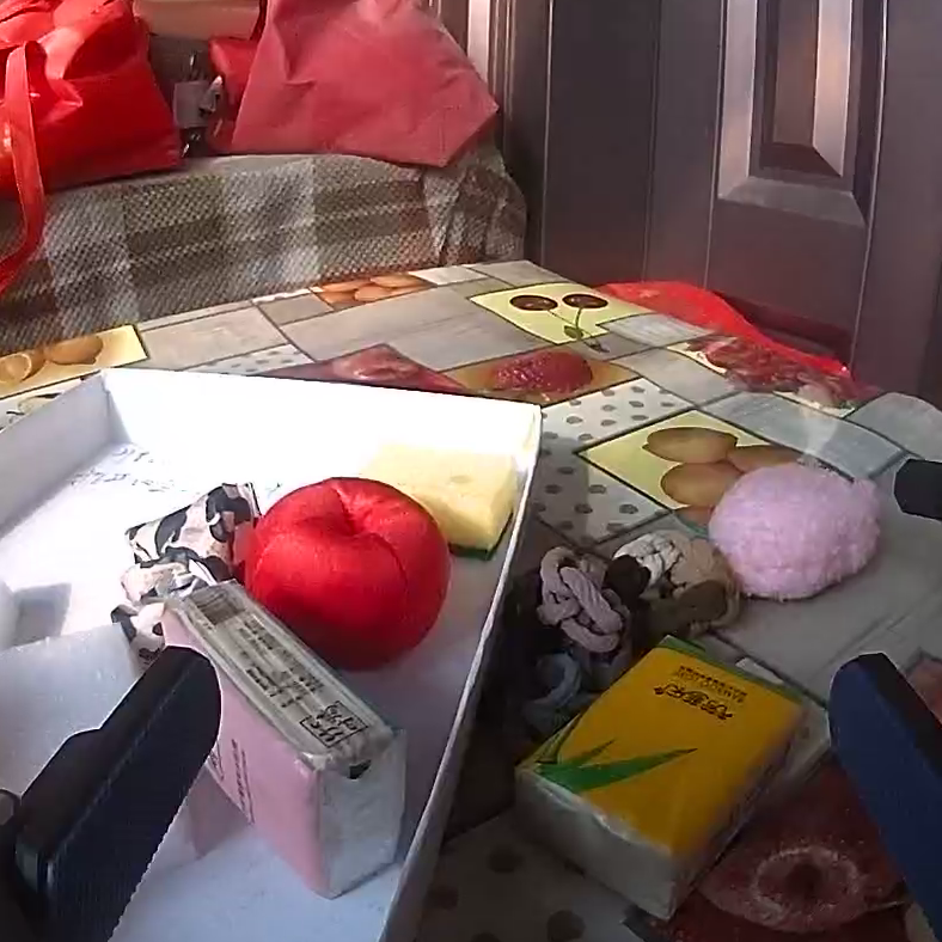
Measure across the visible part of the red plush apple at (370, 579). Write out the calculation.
Physical size ≈ 6.3 cm
Edges: (277, 502), (430, 629)
Apparent size = √((430 − 277)² + (629 − 502)²) = 199 px
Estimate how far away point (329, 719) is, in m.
0.15
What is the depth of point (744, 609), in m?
0.27
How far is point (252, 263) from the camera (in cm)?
69.9
